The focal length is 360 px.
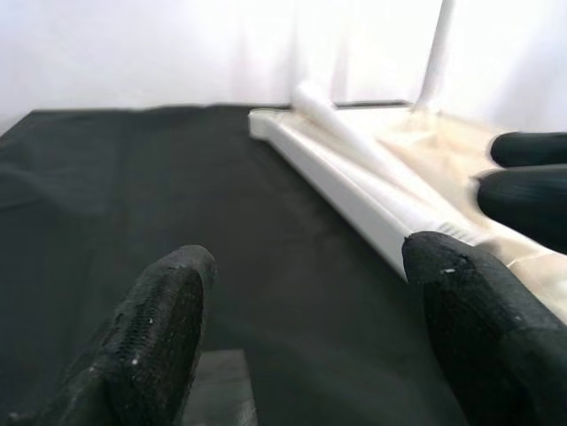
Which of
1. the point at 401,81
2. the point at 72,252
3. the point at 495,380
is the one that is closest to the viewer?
the point at 495,380

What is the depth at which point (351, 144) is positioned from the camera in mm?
408

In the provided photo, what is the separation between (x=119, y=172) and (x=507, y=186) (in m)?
0.451

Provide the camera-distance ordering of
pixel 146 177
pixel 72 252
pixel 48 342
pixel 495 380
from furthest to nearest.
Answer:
pixel 146 177 → pixel 72 252 → pixel 48 342 → pixel 495 380

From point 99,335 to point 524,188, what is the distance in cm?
12.6

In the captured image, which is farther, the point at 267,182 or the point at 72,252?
the point at 267,182

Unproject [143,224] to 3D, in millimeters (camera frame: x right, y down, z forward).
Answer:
(-146, 10, 361)

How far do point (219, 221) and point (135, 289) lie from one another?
0.298 m

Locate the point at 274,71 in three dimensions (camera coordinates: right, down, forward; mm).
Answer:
(-29, -290, 727)

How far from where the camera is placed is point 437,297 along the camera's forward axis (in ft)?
0.260

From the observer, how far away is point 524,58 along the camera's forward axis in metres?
0.856

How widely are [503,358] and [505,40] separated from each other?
38.67 inches

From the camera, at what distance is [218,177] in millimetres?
458

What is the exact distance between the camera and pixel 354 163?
388 millimetres

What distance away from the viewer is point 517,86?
0.890 meters

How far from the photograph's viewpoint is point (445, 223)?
0.273m

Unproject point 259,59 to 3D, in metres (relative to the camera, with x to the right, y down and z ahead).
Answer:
(-0.058, -0.305, 0.708)

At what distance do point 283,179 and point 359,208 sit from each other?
13.9cm

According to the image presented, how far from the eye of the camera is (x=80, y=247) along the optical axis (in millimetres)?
326

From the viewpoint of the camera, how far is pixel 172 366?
0.068 m

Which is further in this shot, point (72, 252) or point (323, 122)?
point (323, 122)

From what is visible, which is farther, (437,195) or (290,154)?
(290,154)

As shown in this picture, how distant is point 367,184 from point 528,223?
0.738 ft
